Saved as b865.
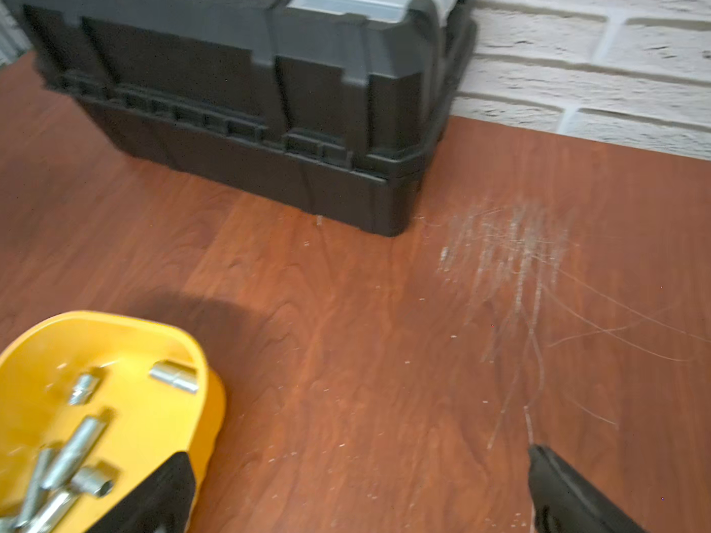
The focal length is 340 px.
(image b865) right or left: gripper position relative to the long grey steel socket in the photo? right
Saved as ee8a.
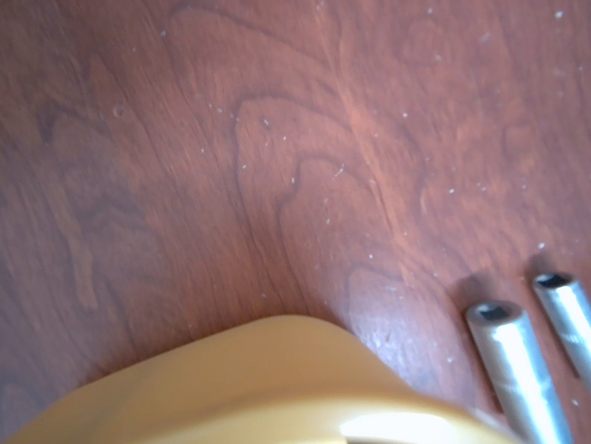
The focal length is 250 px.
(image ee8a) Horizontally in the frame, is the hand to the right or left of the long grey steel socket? left
